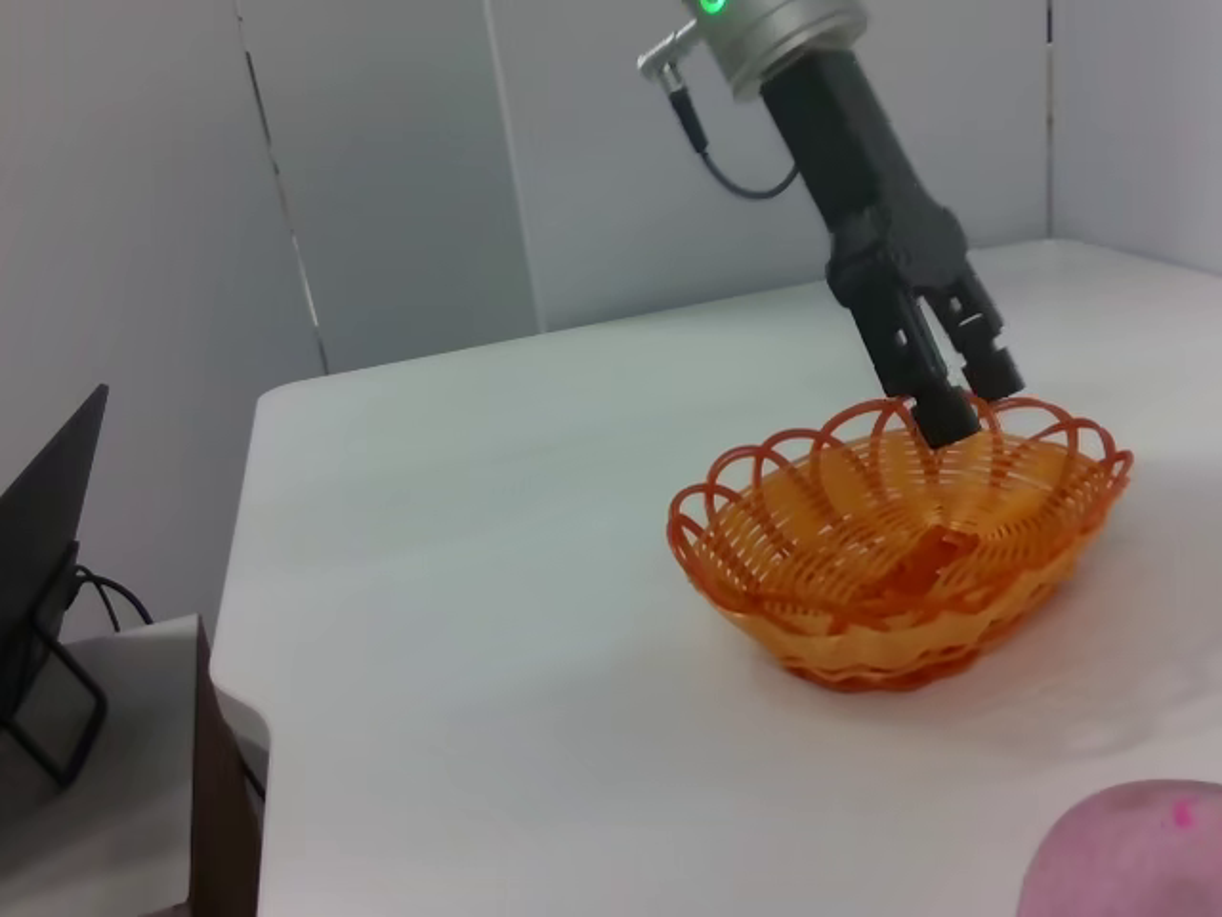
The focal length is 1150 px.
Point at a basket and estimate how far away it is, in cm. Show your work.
Location: (821, 533)
Opposite edges: (717, 607), (1131, 461)
Apparent size = √((1131 - 717)² + (607 - 461)²) = 439 px
Actual size ≈ 14.7 cm
Distance from the camera = focal length × actual size / apparent size = 1150 × 14.7 / 439 = 38.5 cm
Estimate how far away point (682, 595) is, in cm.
42.8
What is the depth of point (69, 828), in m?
0.743
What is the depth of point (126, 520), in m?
1.169
